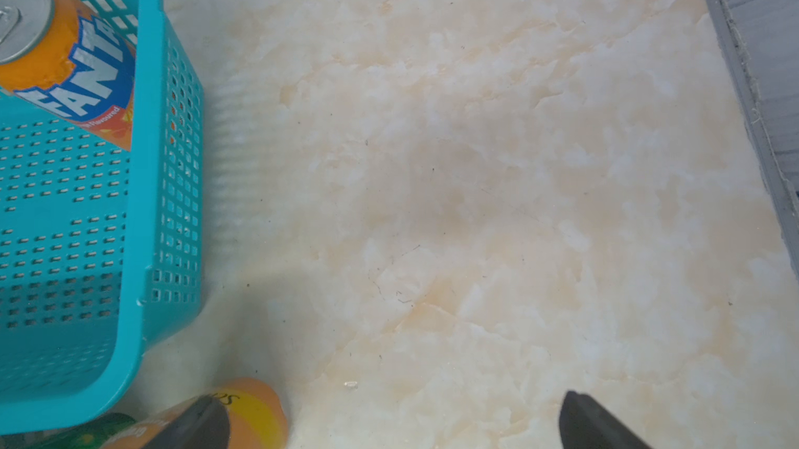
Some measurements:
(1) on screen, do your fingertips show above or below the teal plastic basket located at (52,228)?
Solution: below
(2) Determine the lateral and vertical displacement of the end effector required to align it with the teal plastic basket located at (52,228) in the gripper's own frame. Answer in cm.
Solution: left: 28.6 cm, then down: 6.1 cm
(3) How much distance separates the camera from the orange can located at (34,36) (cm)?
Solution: 18.8 cm
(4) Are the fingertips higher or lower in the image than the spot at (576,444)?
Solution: higher
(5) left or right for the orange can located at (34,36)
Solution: left
